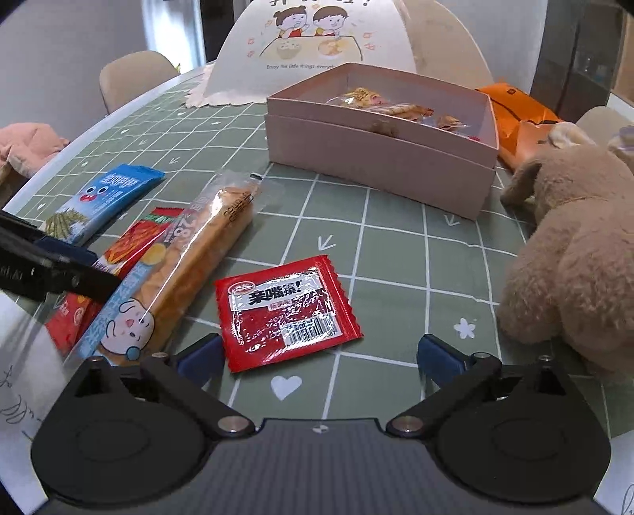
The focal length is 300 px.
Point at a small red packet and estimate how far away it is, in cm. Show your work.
Position in the image: (285, 313)
Edges: (221, 328), (346, 297)
Size in pixels = √((346 − 221)² + (328 − 297)²) = 129 px
Actual size ≈ 7.0 cm
Depth = focal length × actual size / size in pixels = 300 × 7.0 / 129 = 16.3 cm
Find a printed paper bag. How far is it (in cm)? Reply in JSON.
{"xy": [317, 40], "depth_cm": 35.5}
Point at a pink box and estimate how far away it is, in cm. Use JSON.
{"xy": [377, 159], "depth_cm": 21.9}
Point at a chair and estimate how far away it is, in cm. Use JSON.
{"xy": [131, 75], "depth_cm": 76.5}
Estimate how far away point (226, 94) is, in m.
0.410
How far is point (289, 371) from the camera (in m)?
0.142
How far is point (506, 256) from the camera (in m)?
0.192
